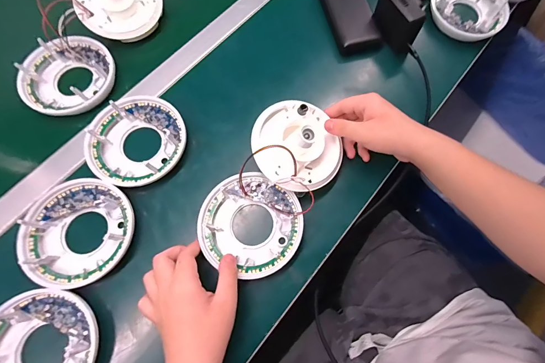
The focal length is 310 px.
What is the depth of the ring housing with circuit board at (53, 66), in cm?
46.8
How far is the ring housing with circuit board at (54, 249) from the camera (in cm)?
39.9
